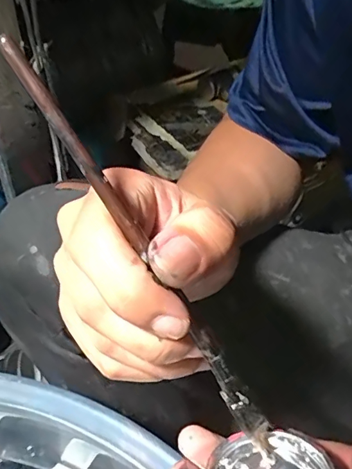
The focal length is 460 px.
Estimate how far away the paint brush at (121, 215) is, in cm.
15.9
